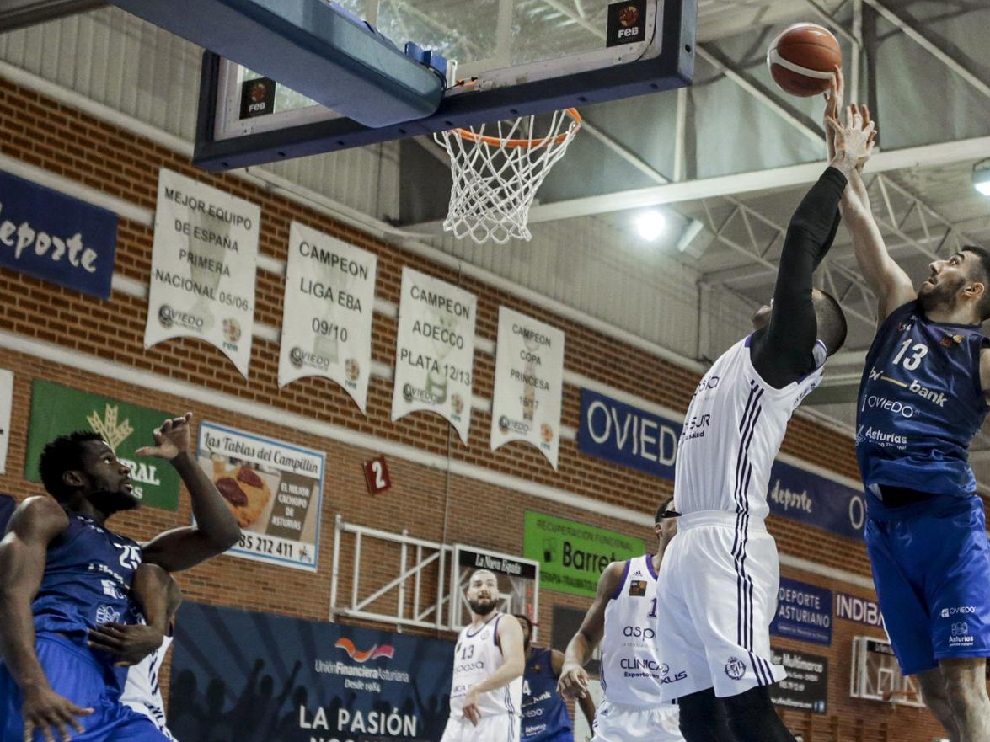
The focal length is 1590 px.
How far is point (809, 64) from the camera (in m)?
5.66
